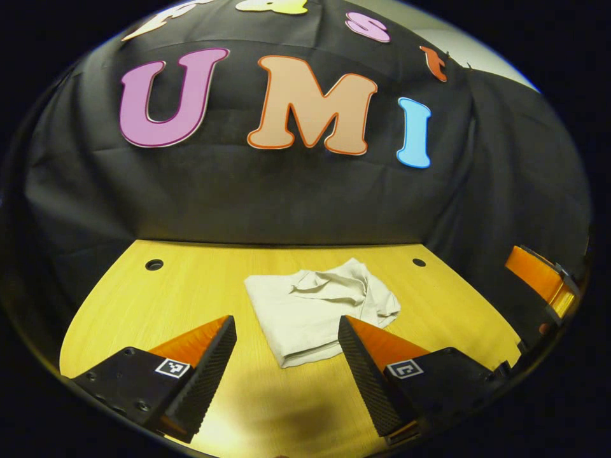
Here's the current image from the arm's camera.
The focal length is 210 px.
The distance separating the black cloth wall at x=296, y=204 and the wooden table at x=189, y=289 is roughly 34.4 centimetres.
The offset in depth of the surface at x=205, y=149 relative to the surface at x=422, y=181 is -12.9 centimetres.
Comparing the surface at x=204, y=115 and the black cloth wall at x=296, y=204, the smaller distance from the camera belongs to the surface at x=204, y=115.
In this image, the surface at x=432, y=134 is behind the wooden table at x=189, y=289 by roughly 8.6 centimetres.
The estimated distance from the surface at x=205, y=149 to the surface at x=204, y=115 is 9.4 centimetres.
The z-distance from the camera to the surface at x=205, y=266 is 46.4 centimetres.
